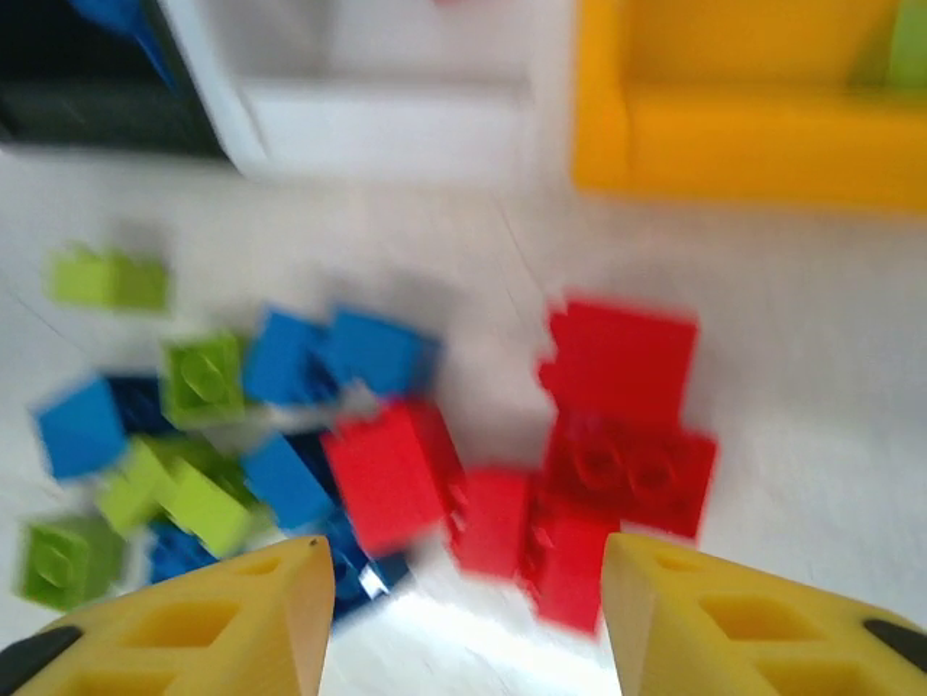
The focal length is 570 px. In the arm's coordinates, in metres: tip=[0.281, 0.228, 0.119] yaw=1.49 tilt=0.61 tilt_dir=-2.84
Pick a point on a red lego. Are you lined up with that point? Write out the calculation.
Red lego: at (394, 463)
Where the gripper would land if it went straight down: (532, 495)
Gap right in the image ~ -0.043 m
Gap up in the image ~ 0.009 m
Image right, in the arm's axes = (cos(yaw), sin(yaw)) = (cos(1.49), sin(1.49)) = (0.081, 0.997)
Image up, in the arm's axes = (-sin(yaw), cos(yaw)) = (-0.997, 0.081)
Move = gap right * image right + gap up * image up = -0.043 * (0.081, 0.997) + 0.009 * (-0.997, 0.081) = (-0.012, -0.042) m
Target = tip + move = (0.281, 0.228) + (-0.012, -0.042) = (0.269, 0.186) m
Distance to move = sqrt((-0.012)**2 + (-0.042)**2) = 0.044 m
Lined up (within 0.02 m)? 0.044 >= 0.02, so no
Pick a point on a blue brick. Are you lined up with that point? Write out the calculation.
Blue brick: at (284, 373)
Where the gripper would land if it went straight down: (532, 495)
Gap right in the image ~ -0.082 m
Gap up in the image ~ 0.037 m
Image right, in the arm's axes = (cos(yaw), sin(yaw)) = (cos(1.49), sin(1.49)) = (0.081, 0.997)
Image up, in the arm's axes = (-sin(yaw), cos(yaw)) = (-0.997, 0.081)
Move = gap right * image right + gap up * image up = -0.082 * (0.081, 0.997) + 0.037 * (-0.997, 0.081) = (-0.044, -0.079) m
Target = tip + move = (0.281, 0.228) + (-0.044, -0.079) = (0.237, 0.149) m
Distance to move = sqrt((-0.044)**2 + (-0.079)**2) = 0.090 m
Lined up (within 0.02 m)? 0.090 >= 0.02, so no
